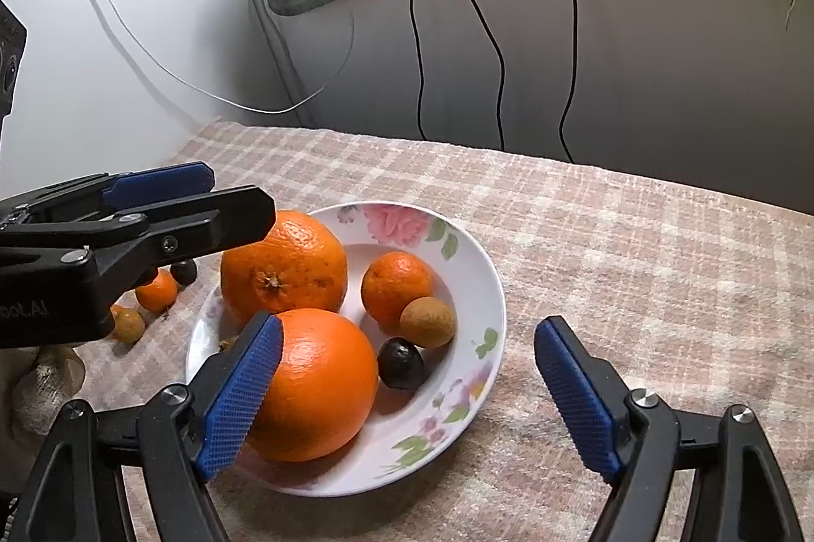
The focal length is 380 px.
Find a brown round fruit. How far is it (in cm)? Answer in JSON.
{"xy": [429, 325], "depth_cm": 17.0}
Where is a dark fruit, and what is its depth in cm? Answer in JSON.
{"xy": [401, 364], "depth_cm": 16.8}
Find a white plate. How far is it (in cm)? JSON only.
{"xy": [408, 428], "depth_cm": 14.8}
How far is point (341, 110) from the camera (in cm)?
59.2
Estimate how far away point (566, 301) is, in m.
0.199
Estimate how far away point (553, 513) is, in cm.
11.7
